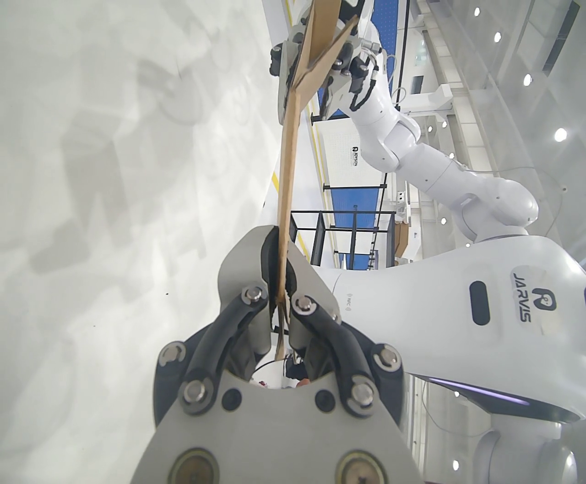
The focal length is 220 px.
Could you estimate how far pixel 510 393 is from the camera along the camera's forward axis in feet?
0.893

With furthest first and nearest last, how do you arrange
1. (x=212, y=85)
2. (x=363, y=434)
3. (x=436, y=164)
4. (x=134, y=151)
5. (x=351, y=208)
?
(x=351, y=208)
(x=436, y=164)
(x=212, y=85)
(x=134, y=151)
(x=363, y=434)

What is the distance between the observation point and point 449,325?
34.3 cm

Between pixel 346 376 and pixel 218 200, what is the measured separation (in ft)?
1.043

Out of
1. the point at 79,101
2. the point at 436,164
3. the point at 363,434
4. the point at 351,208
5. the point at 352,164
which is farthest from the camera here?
the point at 351,208

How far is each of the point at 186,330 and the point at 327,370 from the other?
0.260 metres

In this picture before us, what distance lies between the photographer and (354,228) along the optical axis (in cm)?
208.4

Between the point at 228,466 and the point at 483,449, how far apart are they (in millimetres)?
511

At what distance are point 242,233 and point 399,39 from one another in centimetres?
302.9

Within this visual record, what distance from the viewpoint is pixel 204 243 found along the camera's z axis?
0.313m

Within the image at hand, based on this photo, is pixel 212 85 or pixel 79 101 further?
pixel 212 85

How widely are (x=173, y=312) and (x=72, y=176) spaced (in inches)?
6.77

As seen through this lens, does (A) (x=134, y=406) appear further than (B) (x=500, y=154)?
No

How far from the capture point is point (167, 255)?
9.76 inches

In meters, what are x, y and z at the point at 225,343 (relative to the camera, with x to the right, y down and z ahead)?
(-0.018, 0.032, 0.072)

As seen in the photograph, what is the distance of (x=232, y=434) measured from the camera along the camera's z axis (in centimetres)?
5.0

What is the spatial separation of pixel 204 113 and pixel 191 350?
0.313m

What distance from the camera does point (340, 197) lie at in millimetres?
3876

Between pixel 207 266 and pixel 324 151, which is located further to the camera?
pixel 324 151

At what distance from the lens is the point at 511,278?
11.97 inches

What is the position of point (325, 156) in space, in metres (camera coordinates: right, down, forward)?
(0.744, -1.466, 3.561)

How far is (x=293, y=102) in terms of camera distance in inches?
3.65

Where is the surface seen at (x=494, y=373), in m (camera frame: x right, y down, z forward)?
(0.307, 0.182, 0.286)
